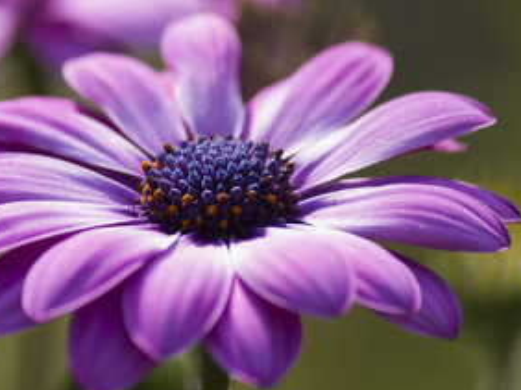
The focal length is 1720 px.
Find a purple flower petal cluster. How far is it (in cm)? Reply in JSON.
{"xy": [202, 207], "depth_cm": 17.9}
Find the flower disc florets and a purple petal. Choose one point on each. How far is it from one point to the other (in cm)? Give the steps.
Flower disc florets: pixel (217, 187), depth ~ 18.2 cm
Purple petal: pixel (15, 185), depth ~ 16.7 cm
Gap in the image plane ~ 2.0 cm
Depth gap = 18.2 - 16.7 = 1.5 cm
Distance = sqrt(gap in the image plane**2 + depth gap**2) = sqrt(2.0**2 + 1.5**2) = 2.5 cm
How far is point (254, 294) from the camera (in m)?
0.154
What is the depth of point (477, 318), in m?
0.204
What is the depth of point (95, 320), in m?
0.155
